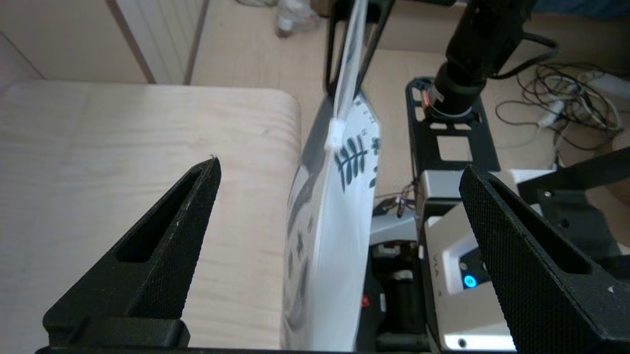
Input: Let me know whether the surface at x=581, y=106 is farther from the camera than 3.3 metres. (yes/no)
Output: no
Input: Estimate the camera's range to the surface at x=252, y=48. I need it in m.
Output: 1.525 metres
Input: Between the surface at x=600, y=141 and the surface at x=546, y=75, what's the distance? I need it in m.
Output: 0.411 metres
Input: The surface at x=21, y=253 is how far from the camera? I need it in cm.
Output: 30.9 centimetres
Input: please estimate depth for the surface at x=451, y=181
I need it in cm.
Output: 54.3 centimetres
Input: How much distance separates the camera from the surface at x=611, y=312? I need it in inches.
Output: 2.5 inches
